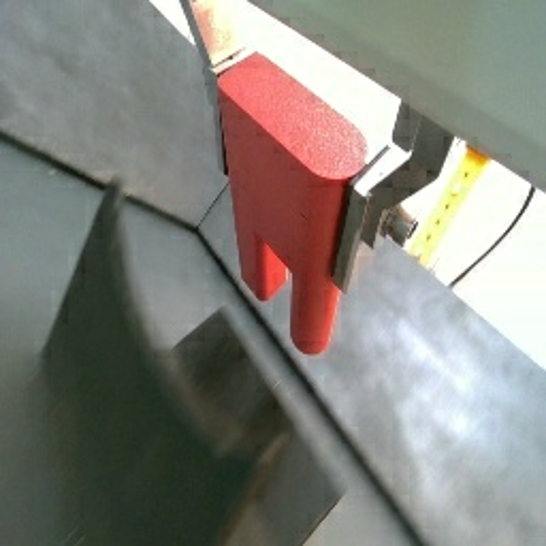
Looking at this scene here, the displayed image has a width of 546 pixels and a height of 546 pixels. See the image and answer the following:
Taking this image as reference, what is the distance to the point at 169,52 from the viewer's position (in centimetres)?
44.0

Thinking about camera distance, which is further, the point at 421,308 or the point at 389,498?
the point at 421,308

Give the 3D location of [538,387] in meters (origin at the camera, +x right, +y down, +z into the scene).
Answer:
(0.259, 0.080, 0.315)

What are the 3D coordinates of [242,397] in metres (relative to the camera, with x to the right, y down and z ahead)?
(-0.015, 0.055, 0.201)

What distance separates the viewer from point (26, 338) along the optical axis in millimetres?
163

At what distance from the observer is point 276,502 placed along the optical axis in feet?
0.554

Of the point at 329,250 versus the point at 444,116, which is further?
the point at 329,250

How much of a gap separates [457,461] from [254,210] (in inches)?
9.99

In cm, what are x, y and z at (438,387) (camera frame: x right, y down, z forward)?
(16.4, 8.0, 31.6)

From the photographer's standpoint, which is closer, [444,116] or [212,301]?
[444,116]

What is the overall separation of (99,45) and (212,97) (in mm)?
305

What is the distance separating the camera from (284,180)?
119mm

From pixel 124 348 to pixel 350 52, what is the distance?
10.4 centimetres

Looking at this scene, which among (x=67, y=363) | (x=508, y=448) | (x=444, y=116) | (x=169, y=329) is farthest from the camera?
(x=508, y=448)

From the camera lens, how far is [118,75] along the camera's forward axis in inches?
14.88

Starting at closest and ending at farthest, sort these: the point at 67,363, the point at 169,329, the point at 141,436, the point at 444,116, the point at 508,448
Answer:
the point at 444,116 → the point at 141,436 → the point at 67,363 → the point at 169,329 → the point at 508,448

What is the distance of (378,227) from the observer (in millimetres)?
104

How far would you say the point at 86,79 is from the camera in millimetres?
348

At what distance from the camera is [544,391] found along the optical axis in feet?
1.026

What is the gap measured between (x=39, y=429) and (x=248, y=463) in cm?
10.4

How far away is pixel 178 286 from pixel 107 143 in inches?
6.09

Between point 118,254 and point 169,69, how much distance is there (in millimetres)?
364

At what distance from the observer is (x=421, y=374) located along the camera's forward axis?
325 millimetres
